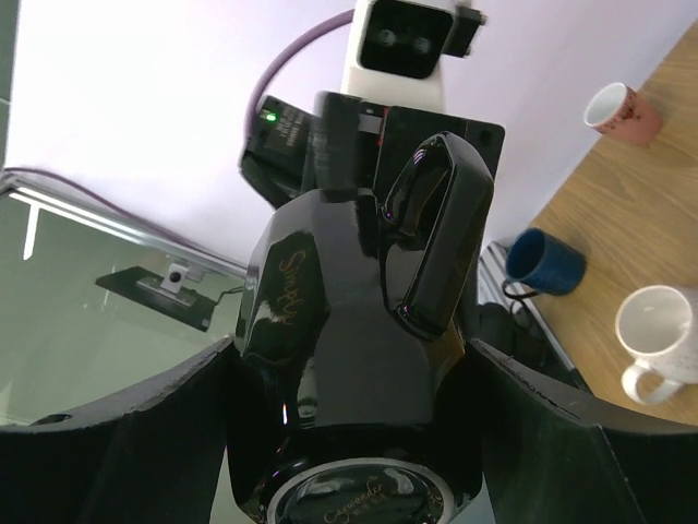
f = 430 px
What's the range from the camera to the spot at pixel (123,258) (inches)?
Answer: approx. 33.5 inches
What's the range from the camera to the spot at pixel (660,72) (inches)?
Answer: approx. 26.1 inches
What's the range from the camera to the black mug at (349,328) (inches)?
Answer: approx. 4.4 inches
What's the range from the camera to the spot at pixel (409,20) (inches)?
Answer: approx. 7.9 inches
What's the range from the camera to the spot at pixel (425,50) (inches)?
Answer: approx. 8.3 inches
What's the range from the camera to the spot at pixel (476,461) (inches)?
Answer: approx. 4.8 inches
